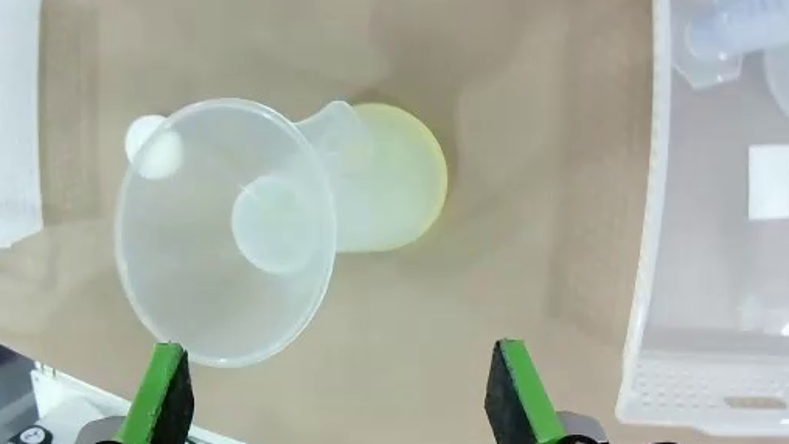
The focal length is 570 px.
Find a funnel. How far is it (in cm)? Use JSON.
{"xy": [243, 201], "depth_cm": 25.9}
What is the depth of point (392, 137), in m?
0.383
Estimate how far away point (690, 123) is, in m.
0.317
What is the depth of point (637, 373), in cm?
33.2
